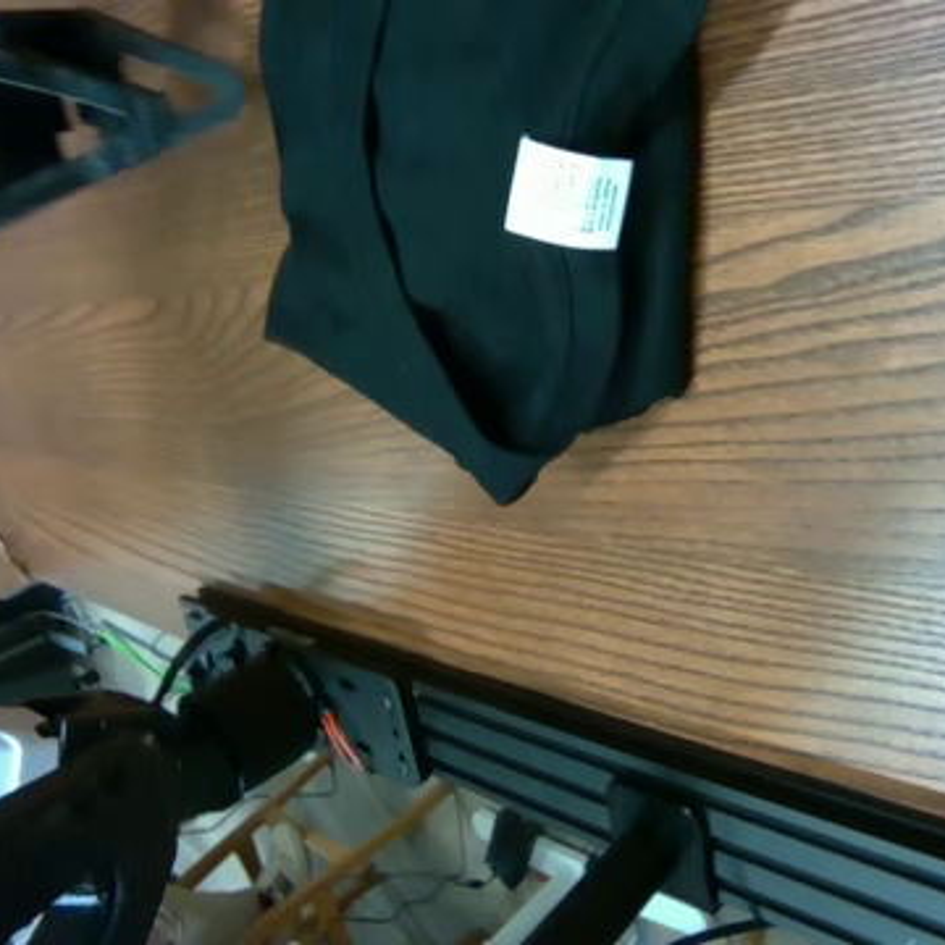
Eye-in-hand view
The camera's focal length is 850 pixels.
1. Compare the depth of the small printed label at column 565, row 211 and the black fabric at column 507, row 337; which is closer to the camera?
Should be the small printed label.
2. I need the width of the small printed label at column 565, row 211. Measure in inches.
roughly 1.3 in
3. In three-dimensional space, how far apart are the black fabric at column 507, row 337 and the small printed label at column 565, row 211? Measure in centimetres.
I'd say 8.1 cm.
